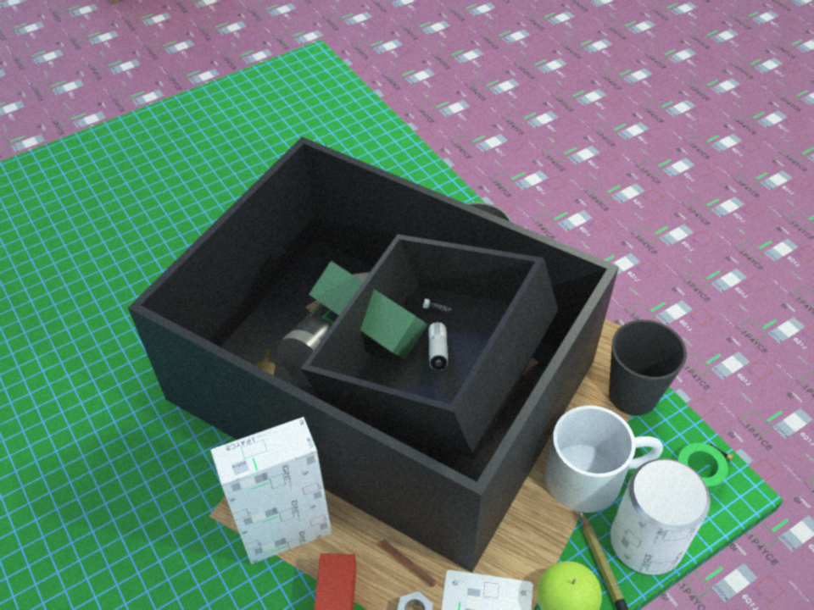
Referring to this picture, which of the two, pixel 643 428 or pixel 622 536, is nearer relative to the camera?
pixel 622 536

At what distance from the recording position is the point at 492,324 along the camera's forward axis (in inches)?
36.26

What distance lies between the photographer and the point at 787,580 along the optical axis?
5.742 ft

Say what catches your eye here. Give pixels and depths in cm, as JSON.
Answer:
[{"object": "mug", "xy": [593, 452], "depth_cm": 96.3}, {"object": "box", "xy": [274, 489], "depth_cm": 79.9}]

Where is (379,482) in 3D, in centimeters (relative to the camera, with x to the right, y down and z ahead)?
(-2.6, 17.1, 85.0)

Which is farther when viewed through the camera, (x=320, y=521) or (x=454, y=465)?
(x=454, y=465)

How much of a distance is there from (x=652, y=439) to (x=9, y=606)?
0.660 meters

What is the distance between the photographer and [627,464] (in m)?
0.869

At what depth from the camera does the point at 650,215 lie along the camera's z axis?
93.73 inches

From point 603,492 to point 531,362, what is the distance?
16.6 cm

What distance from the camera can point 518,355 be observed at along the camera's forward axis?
852 millimetres

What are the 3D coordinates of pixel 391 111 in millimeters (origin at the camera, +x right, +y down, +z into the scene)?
(-24, -292, 1335)

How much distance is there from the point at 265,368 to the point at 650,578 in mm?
478

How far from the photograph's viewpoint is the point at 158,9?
301.6 centimetres

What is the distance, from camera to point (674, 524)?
0.798 meters

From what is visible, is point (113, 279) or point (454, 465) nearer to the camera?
point (454, 465)

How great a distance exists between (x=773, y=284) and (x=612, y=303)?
417mm

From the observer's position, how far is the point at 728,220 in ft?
7.761
